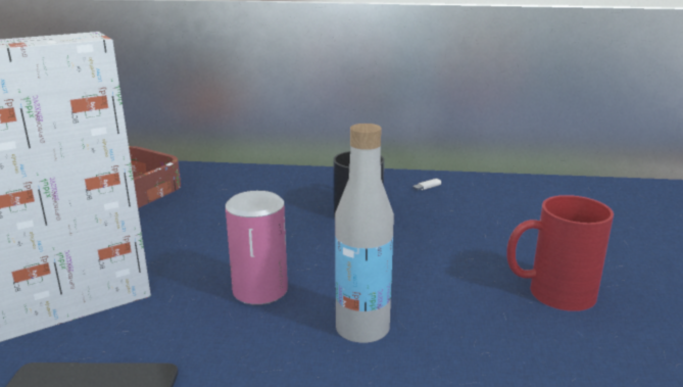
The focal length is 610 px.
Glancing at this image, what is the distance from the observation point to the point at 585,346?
646 millimetres

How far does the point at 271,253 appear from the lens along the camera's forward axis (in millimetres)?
694

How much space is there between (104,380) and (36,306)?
0.140 meters

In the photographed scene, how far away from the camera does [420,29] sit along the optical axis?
1114mm

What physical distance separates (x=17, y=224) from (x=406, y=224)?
0.515 m

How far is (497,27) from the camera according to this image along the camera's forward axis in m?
1.098

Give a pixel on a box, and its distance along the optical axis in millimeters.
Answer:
(28, 184), 619 millimeters

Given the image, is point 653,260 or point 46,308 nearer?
point 46,308

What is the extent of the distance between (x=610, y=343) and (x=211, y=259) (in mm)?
496

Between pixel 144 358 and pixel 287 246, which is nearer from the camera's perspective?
pixel 144 358

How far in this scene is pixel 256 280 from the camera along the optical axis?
0.701 m

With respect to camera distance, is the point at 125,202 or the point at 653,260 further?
the point at 653,260

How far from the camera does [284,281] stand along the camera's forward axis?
72.6cm

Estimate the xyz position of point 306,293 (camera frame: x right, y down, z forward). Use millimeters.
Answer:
(-42, 122, 742)

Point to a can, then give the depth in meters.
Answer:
(257, 247), 0.684 meters

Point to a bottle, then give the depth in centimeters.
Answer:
[363, 243], 60.6 centimeters

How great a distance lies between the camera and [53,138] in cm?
61.7

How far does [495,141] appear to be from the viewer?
3.886 feet

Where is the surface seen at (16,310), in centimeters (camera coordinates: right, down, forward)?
(-34.6, 12.5, 65.7)

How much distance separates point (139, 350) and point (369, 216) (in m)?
0.282
